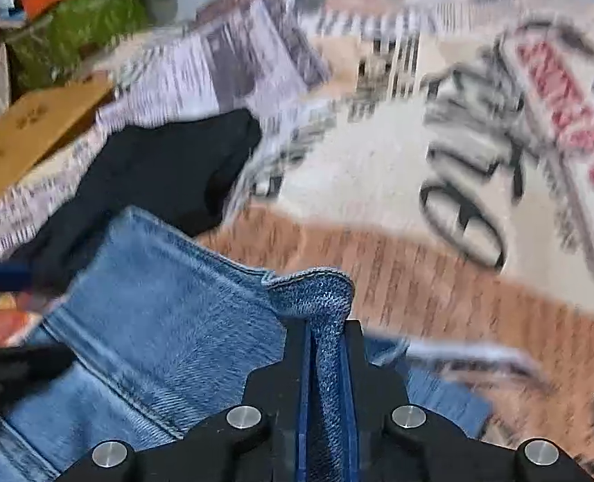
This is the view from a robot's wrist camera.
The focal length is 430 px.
1. depth check: the spot at pixel (0,41) beyond the spot at pixel (591,450)? (yes/no)
yes
2. What is the direct line distance between the spot at pixel (450,144) and the spot at pixel (591,450), in millimeters? Leave out the unit.
206
3. Compute the depth difference, the spot at pixel (565,332) minus the spot at pixel (74,354). (in millimeters) Leave out the unit.
43
4. Guess how far the spot at pixel (294,396) is from the lens. (in millimeters) Leave out the unit.
88
5. How far does the spot at pixel (281,374) sit from the spot at pixel (565,332), in millimeters? Leave out the unit.
177
